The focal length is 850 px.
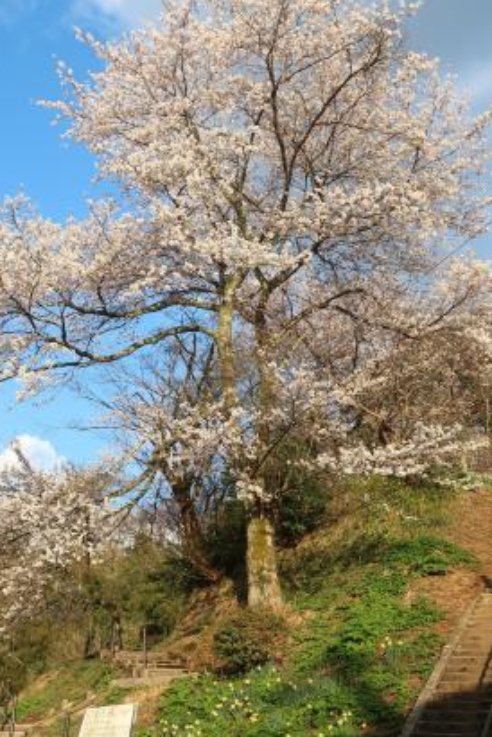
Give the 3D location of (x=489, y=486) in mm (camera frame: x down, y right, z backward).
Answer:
(3450, 7067, -24553)

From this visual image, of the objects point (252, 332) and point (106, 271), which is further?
point (252, 332)

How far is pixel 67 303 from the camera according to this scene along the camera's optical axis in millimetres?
16848

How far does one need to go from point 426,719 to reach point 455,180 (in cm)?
1253

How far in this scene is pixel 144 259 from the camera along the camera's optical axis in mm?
18313

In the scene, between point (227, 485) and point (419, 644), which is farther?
point (227, 485)

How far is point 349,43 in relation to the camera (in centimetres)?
1827

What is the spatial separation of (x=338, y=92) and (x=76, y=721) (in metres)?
14.4

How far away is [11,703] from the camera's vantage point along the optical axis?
60.8 feet

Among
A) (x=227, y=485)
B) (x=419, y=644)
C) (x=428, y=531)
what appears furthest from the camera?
(x=227, y=485)

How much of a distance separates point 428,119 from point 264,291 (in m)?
5.80

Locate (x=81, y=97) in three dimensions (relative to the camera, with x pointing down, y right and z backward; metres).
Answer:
(-6.15, -3.74, -19.60)

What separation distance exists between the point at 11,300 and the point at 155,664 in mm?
8405

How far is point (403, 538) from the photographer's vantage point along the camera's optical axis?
18.8 m

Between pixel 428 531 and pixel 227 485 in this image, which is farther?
pixel 227 485

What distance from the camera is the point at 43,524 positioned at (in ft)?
49.0

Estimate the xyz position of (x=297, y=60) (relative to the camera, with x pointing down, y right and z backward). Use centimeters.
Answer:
(-656, 109, -1850)

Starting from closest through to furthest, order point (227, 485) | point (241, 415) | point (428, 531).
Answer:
point (241, 415)
point (428, 531)
point (227, 485)

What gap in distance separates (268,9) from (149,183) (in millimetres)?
4401

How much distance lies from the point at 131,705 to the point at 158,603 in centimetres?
1050

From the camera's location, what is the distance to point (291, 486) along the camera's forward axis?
69.4 feet

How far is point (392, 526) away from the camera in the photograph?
19.5m

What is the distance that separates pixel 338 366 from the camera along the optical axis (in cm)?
2430
